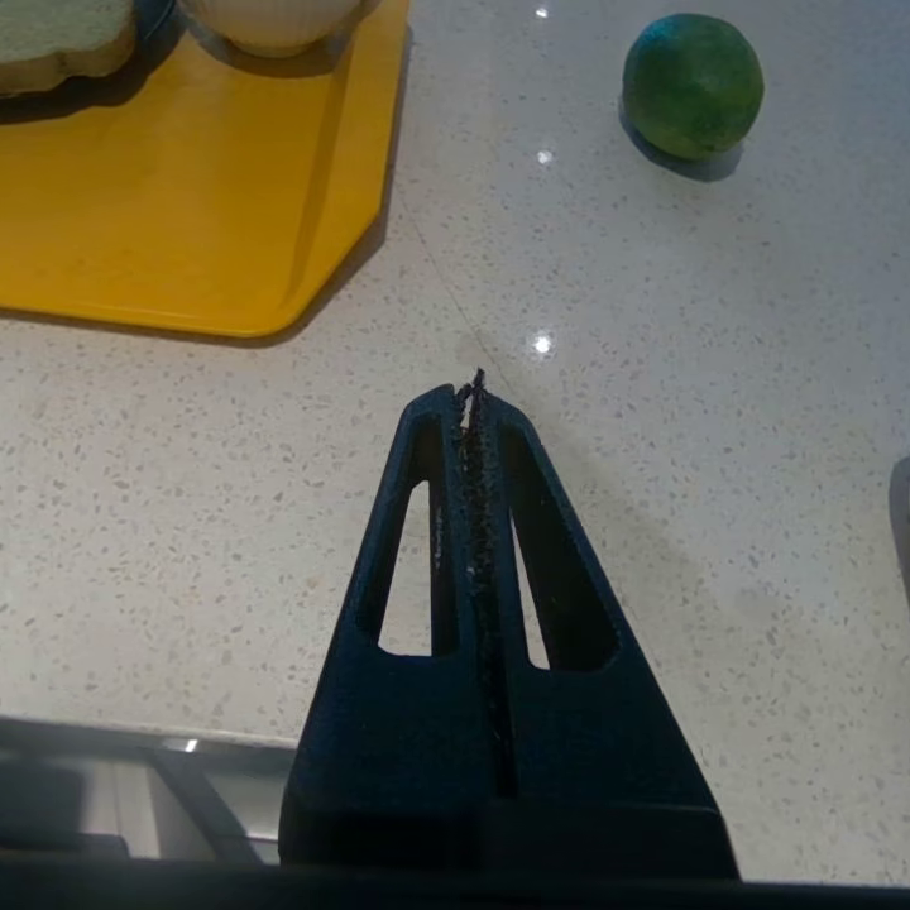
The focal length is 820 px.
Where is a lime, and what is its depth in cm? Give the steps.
Location: (690, 84)
Opposite edges: (623, 87), (764, 87)
Apparent size = 764 - 623 = 141 px
Physical size ~ 6.7 cm
Distance from the camera = focal length * physical size / apparent size = 820 * 6.7 / 141 = 39.0 cm
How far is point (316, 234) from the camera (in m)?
0.367
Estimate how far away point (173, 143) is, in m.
0.421
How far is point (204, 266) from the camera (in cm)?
38.3
